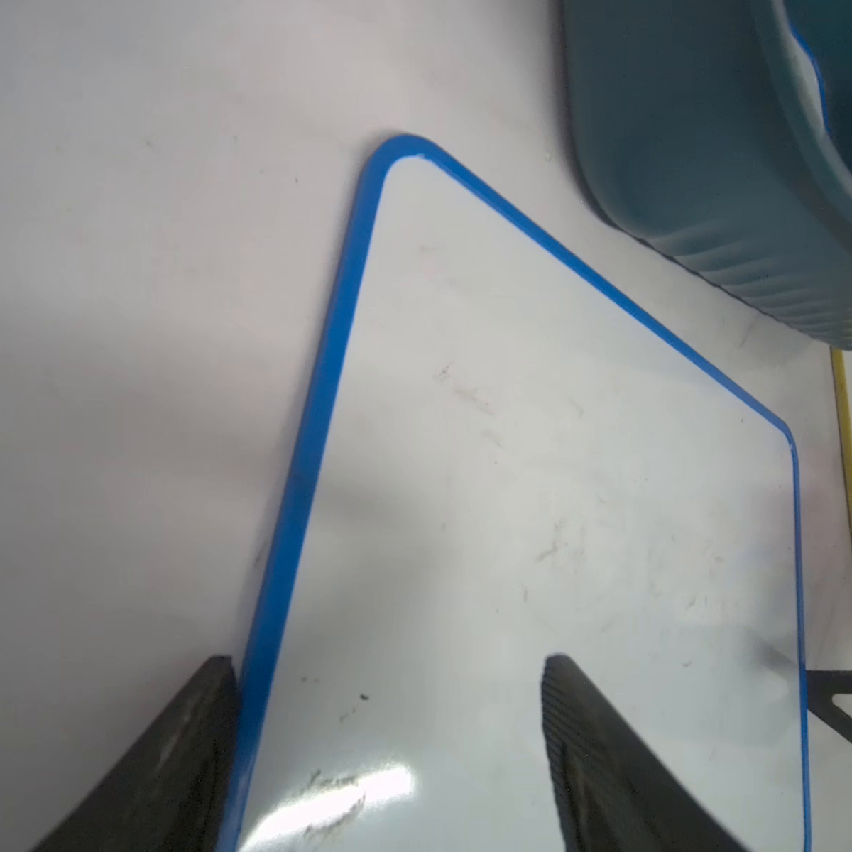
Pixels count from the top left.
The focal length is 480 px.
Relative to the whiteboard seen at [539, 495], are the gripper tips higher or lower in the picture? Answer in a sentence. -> In the picture, the gripper tips appear lower than the whiteboard seen at [539, 495].
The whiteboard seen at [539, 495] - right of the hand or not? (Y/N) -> Y
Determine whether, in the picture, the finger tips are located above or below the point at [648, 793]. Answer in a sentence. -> The finger tips appear above the point at [648, 793] in the picture.
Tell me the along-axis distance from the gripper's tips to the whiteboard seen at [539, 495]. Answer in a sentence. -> Depth-wise, along the approach, the whiteboard seen at [539, 495] lies in front of the fingers by 6.4 centimeters.
